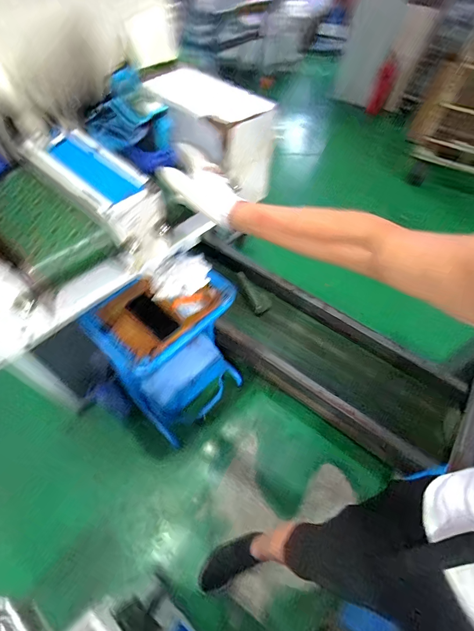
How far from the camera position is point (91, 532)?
1031mm

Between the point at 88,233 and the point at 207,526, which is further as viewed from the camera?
the point at 207,526

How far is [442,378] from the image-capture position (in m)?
1.173

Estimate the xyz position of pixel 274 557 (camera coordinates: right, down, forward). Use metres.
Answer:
(0.098, 0.628, 0.800)

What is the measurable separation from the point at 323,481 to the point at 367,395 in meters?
0.372

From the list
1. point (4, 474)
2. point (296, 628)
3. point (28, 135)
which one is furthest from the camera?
point (4, 474)

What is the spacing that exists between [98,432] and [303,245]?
105.6 cm

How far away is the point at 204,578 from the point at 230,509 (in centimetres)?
20.6

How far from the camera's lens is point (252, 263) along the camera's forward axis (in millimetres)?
1468

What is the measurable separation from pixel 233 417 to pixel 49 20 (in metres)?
1.223

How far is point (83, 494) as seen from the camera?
107.4cm

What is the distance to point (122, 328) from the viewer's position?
31.58 inches

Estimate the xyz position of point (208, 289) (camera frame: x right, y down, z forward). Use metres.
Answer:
(-0.082, -0.076, 0.899)

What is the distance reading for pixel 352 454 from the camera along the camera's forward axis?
120.3 cm

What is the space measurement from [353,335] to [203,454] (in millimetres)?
778

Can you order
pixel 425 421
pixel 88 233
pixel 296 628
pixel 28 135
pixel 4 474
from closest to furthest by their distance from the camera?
pixel 88 233 → pixel 28 135 → pixel 296 628 → pixel 4 474 → pixel 425 421

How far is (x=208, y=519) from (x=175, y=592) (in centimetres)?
20.9

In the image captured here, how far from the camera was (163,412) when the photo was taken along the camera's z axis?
116.6 cm

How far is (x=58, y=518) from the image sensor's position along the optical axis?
1.027 m

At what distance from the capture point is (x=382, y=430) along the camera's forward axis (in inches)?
41.30

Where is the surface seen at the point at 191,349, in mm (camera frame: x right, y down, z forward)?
(-180, 132, 1210)

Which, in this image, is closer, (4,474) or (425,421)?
(4,474)

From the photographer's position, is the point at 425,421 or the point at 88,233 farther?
the point at 425,421
